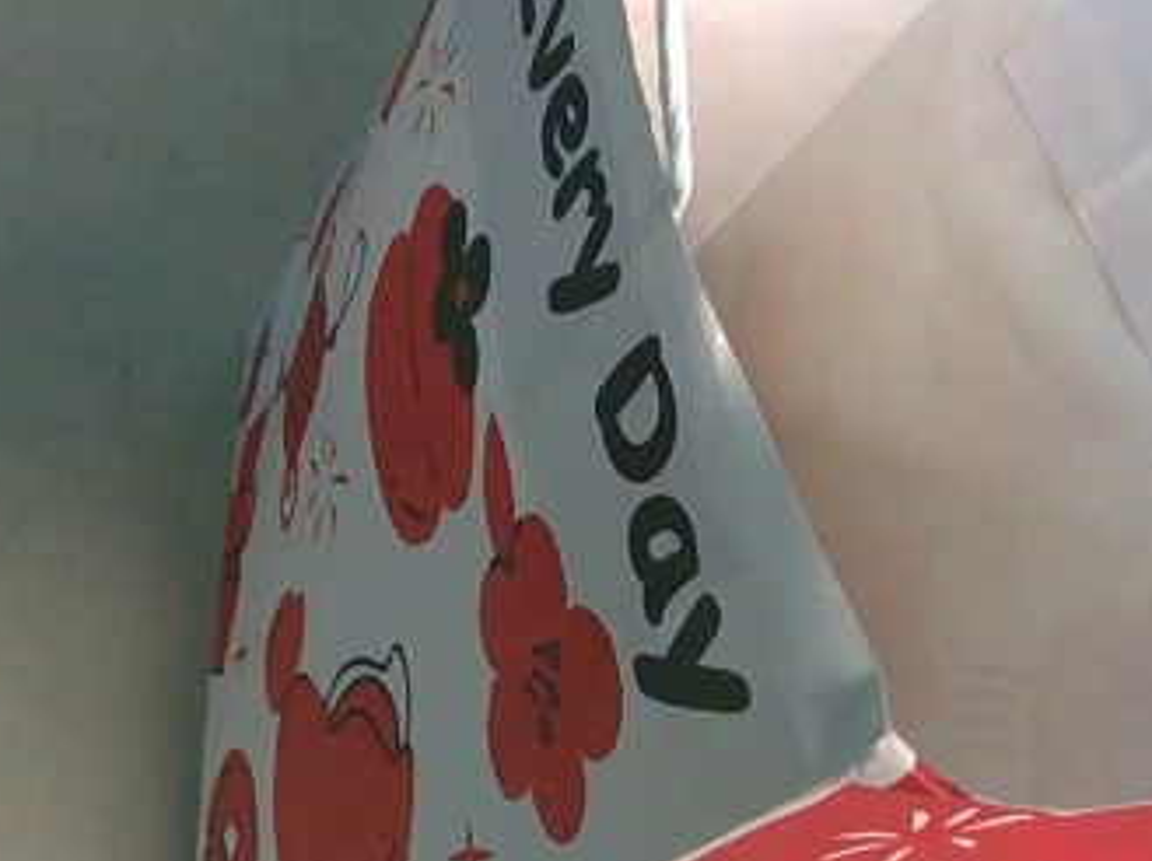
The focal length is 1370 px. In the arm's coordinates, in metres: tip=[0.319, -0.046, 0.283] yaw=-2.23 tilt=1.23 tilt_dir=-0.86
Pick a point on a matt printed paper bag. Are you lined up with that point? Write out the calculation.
Matt printed paper bag: pixel (737, 586)
Going straight down, the gripper lands: below the image
Offset right in the image ≈ 0.031 m
Offset up in the image ≈ 0.027 m
Image right, in the arm's axes = (cos(yaw), sin(yaw)) = (cos(-2.23), sin(-2.23)) = (-0.612, -0.790)
Image up, in the arm's axes = (-sin(yaw), cos(yaw)) = (0.790, -0.612)
Move = offset right · image right + offset up · image up = 0.031 · (-0.612, -0.790) + 0.027 · (0.790, -0.612) = (0.002, -0.041) m
Target = tip + move = (0.319, -0.046) + (0.002, -0.041) = (0.321, -0.087) m
Distance to move = √(0.002² + (-0.041)²) = 0.041 m
Lined up (within 0.02 m)? 0.041 ≥ 0.02, so no
